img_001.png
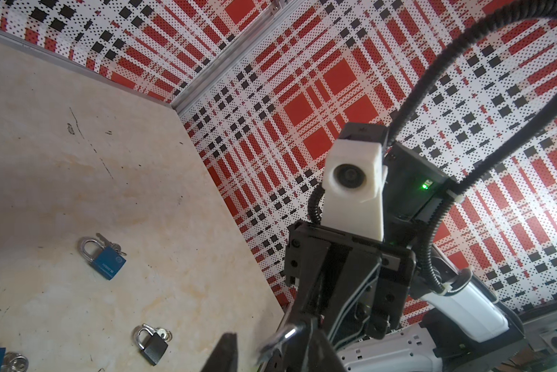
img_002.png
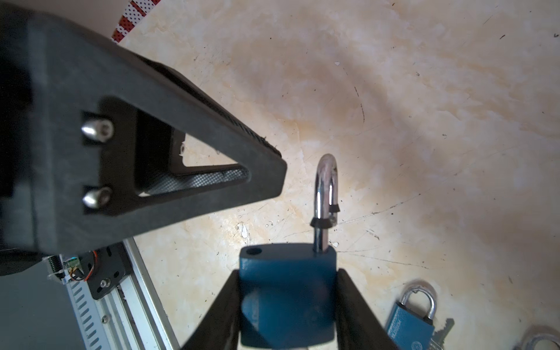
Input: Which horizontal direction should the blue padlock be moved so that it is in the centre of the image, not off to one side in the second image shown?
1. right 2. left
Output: 2.
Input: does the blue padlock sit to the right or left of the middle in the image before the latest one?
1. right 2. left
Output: 2.
